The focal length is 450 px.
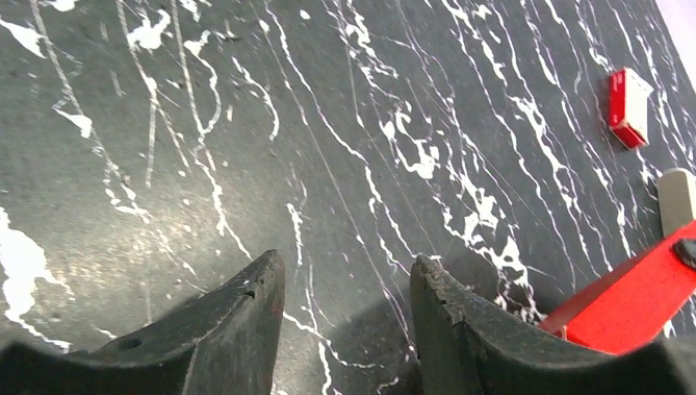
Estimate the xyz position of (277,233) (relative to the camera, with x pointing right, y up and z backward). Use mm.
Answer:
(-30, -16, -193)

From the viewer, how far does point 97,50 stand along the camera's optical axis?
171 mm

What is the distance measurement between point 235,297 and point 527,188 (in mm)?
256

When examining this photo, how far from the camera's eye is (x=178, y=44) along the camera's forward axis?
0.623 feet

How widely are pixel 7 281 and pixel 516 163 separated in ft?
0.93

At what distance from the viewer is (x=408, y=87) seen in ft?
0.87

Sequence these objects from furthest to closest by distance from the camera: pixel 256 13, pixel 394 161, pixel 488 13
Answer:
pixel 488 13
pixel 394 161
pixel 256 13

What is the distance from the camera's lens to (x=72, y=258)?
14.9cm

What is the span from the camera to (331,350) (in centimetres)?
19.3

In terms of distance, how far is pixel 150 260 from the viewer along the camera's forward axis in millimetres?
162

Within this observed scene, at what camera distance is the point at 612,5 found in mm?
485

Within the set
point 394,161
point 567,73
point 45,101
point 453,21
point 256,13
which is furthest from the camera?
point 567,73

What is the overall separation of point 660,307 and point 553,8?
12.18 inches

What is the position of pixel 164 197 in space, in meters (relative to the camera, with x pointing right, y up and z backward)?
(-0.069, 0.000, -0.171)

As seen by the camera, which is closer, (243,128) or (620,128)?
(243,128)

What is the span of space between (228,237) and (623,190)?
361mm

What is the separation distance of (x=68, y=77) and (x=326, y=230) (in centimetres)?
11.7

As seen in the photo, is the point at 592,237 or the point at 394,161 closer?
the point at 394,161

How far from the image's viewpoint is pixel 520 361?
0.198ft

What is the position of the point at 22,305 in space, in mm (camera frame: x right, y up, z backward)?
(-101, -34, -138)

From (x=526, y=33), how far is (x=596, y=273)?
0.20 meters

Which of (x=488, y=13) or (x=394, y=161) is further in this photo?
(x=488, y=13)

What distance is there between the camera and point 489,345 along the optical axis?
0.07 metres
